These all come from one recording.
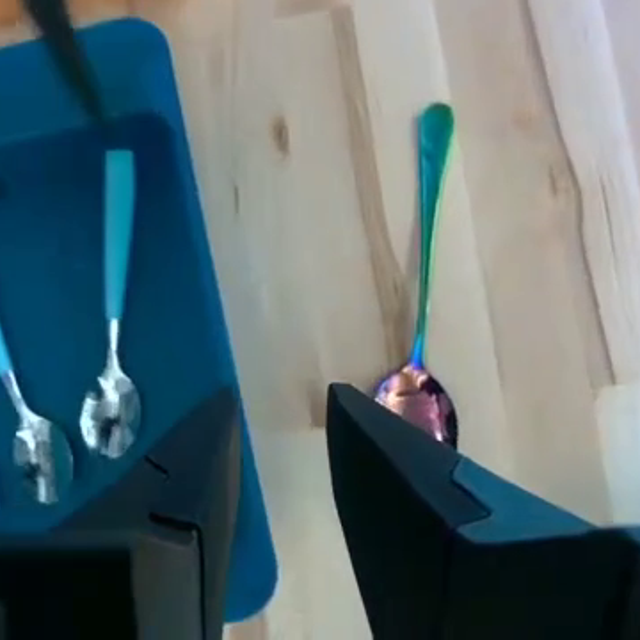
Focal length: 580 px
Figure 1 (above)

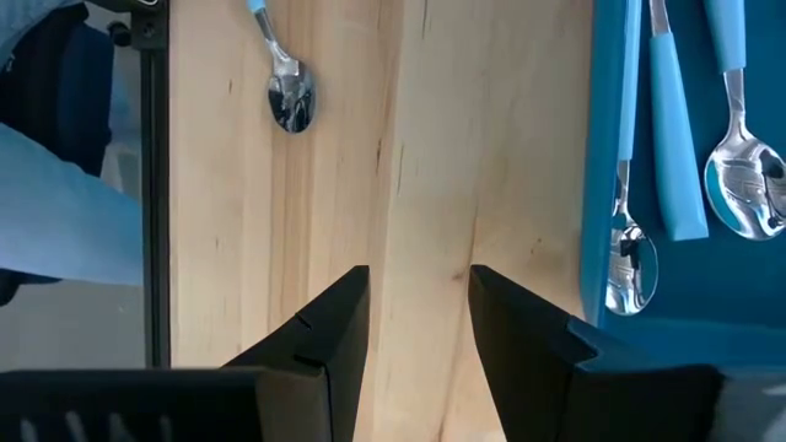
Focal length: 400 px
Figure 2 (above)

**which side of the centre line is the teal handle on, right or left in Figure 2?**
right

